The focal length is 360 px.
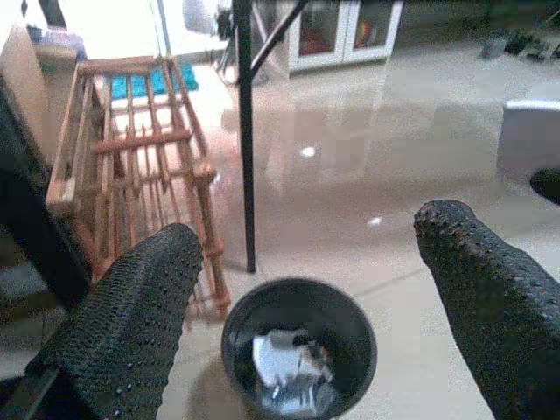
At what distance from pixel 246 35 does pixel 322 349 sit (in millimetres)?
578

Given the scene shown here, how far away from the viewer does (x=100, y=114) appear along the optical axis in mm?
707

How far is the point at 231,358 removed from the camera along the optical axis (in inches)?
21.83

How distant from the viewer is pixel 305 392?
2.118 ft

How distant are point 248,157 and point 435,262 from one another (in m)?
0.643

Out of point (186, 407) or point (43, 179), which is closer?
point (43, 179)

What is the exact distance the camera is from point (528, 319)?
0.197 ft

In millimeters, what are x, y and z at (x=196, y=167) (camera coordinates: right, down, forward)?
(-130, -66, 550)

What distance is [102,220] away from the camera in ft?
1.900

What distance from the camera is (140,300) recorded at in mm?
66

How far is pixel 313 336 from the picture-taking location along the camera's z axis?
0.703 metres

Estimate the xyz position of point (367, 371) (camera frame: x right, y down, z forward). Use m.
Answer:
(0.131, 0.242, 0.530)

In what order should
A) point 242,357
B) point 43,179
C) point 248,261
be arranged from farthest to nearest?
point 248,261 → point 242,357 → point 43,179

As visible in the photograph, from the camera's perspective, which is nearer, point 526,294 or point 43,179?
point 526,294

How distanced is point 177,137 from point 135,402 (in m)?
0.563

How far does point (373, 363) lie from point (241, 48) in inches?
20.98

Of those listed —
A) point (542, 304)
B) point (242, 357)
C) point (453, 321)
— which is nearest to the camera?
point (542, 304)

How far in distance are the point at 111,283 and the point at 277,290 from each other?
60.2 centimetres

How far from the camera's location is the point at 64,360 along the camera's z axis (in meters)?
0.054

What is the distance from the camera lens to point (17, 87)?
503mm

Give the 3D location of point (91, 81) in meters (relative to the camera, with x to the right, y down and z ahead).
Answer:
(-0.422, -0.289, 0.791)
